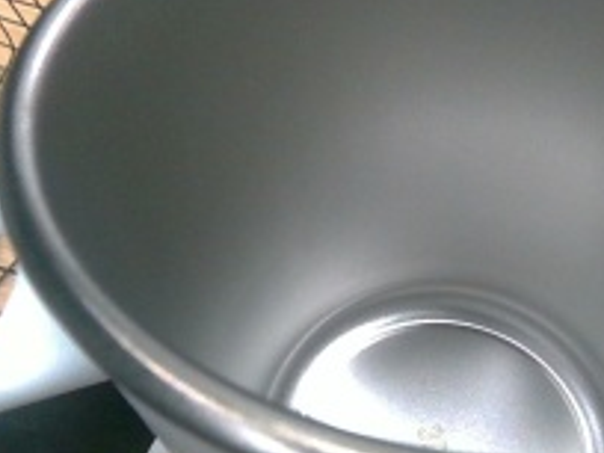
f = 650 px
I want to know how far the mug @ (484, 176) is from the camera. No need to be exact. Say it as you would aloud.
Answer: One hundred six millimetres.
